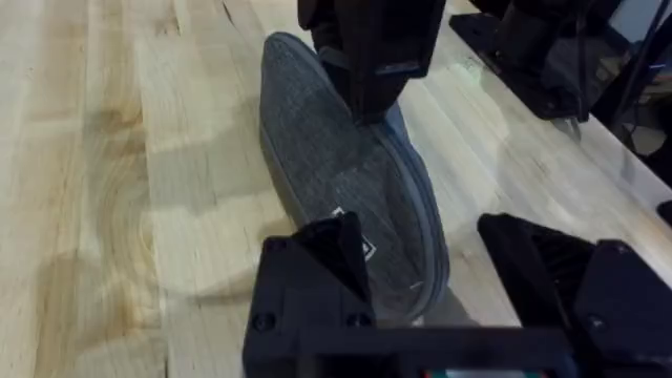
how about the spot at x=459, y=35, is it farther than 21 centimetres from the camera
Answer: Yes
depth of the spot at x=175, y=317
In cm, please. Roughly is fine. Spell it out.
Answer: Twenty-three centimetres
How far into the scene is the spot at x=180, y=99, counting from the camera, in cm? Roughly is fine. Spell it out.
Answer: Thirty-six centimetres
